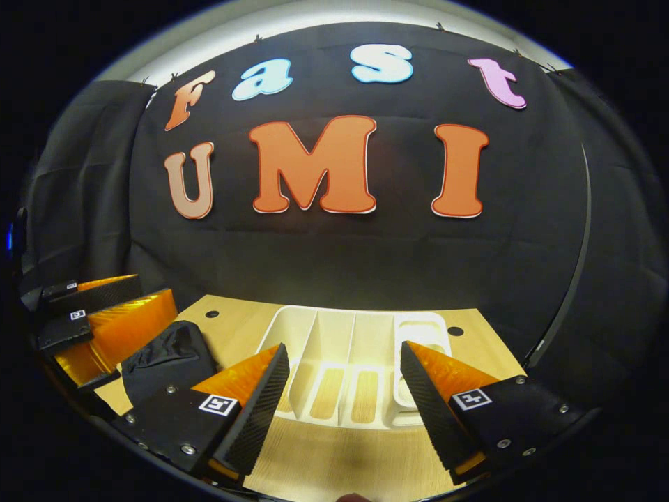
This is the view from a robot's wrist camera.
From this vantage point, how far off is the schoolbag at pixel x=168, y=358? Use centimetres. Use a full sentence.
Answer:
The schoolbag at pixel x=168, y=358 is at a depth of 35.2 cm.
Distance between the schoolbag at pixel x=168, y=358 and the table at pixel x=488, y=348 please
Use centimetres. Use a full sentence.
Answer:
Measured point to point, the schoolbag at pixel x=168, y=358 and the table at pixel x=488, y=348 are 80.3 cm apart.
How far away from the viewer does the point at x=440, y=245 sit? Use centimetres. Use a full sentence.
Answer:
The estimated depth of the point at x=440, y=245 from the camera is 55.5 cm.
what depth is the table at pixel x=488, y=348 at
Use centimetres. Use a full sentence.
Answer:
From the lens, the table at pixel x=488, y=348 is about 43.4 cm away.
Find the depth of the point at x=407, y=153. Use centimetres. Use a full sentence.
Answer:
The z-distance from the camera to the point at x=407, y=153 is 47.4 cm.
